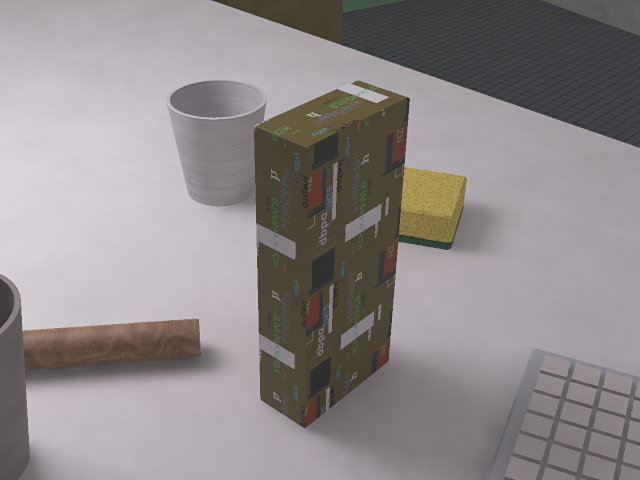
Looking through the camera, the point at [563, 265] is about 67.2 cm away.
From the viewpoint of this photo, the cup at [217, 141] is 69.4 cm away.
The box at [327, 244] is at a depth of 46.2 cm.
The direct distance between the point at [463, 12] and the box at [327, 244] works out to 375.9 cm.
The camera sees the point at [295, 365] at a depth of 49.8 cm.
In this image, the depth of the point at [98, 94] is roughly 93.1 cm.
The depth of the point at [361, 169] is 46.0 cm.
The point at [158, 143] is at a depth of 83.5 cm.
